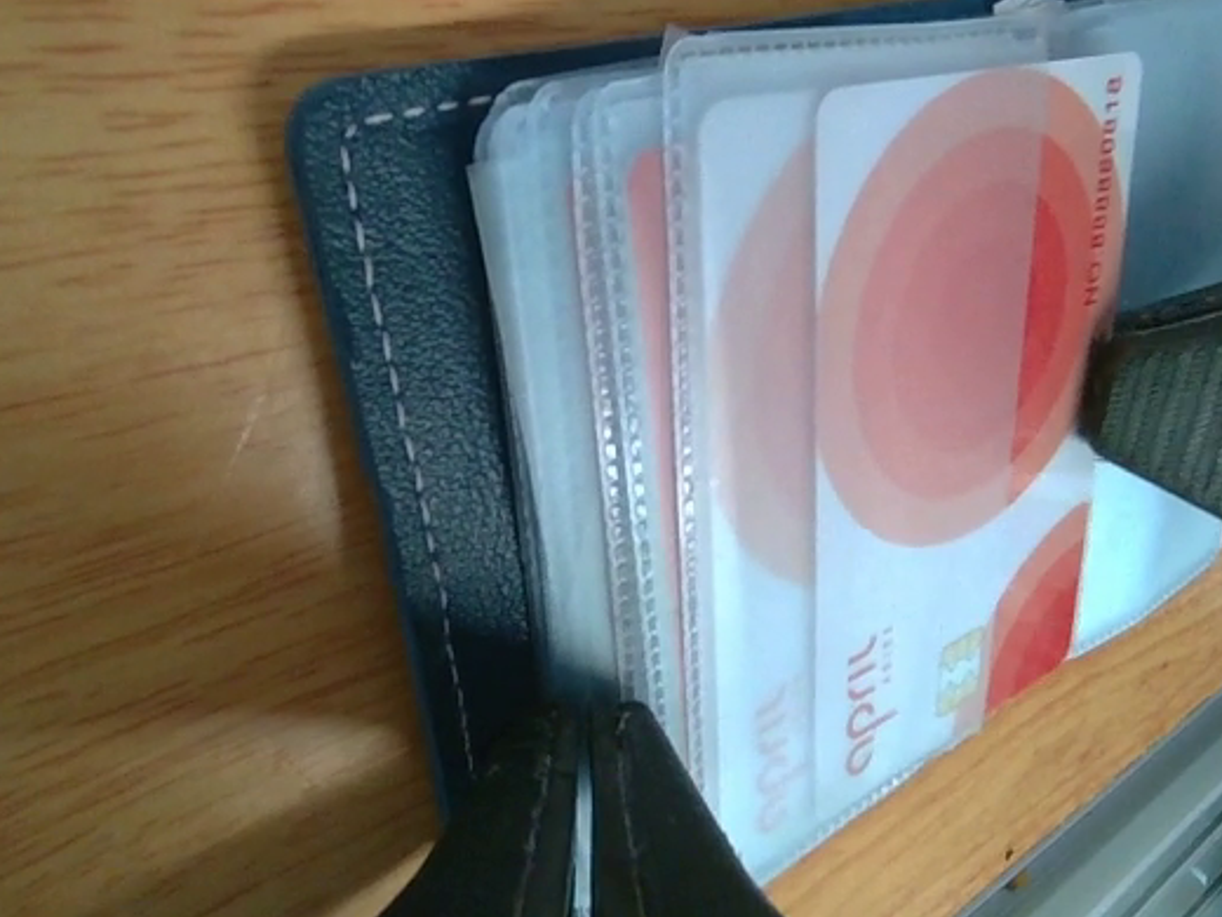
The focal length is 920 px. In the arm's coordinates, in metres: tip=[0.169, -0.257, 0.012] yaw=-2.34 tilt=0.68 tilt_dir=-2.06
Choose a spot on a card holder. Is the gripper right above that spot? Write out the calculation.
Card holder: pixel (379, 142)
Going straight down, the gripper lands at: (583, 754)
Offset right in the picture ≈ -0.019 m
Offset up in the picture ≈ 0.060 m
Picture right, in the arm's axes = (cos(yaw), sin(yaw)) = (cos(-2.34), sin(-2.34)) = (-0.696, -0.718)
Picture up, in the arm's axes = (-sin(yaw), cos(yaw)) = (0.718, -0.696)
Move = offset right × picture right + offset up × picture up = -0.019 × (-0.696, -0.718) + 0.060 × (0.718, -0.696) = (0.056, -0.028) m
Goal = tip + move = (0.169, -0.257) + (0.056, -0.028) = (0.225, -0.285) m
Distance to move = √(0.056² + (-0.028)²) = 0.063 m
Lined up (within 0.02 m)? 0.063 ≥ 0.02, so no
